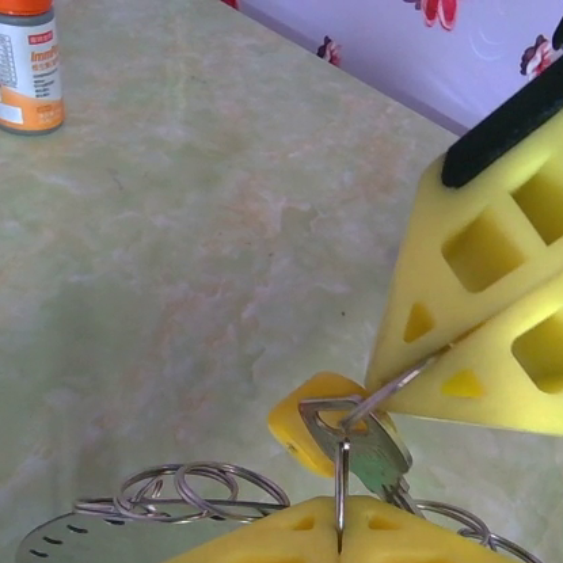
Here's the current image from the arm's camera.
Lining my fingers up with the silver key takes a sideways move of 0.3 inches right.
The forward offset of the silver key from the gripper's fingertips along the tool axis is 0.5 inches.
